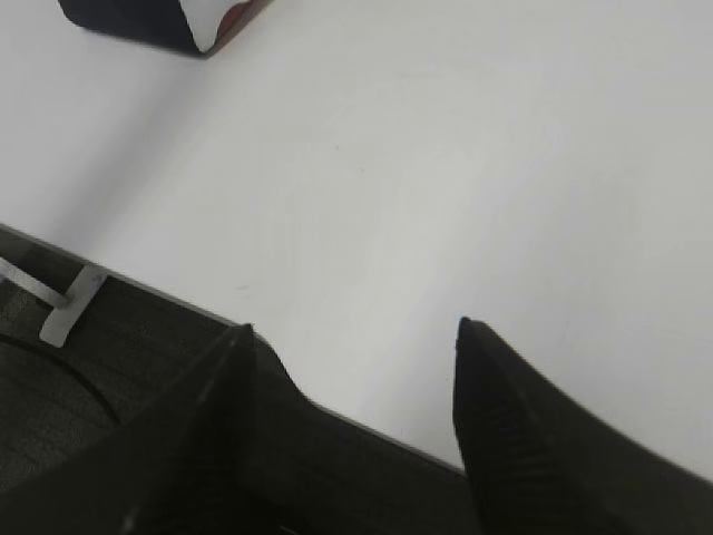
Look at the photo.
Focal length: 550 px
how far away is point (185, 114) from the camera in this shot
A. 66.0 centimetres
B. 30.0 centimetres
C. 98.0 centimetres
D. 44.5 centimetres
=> D
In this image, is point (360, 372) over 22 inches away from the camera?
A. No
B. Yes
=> A
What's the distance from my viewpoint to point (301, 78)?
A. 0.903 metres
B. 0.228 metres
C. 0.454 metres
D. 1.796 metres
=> C
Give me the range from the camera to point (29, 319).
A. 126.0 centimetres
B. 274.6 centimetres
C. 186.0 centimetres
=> A
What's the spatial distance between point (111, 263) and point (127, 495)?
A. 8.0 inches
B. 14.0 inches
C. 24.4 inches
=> B
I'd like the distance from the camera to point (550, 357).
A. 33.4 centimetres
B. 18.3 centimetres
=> A
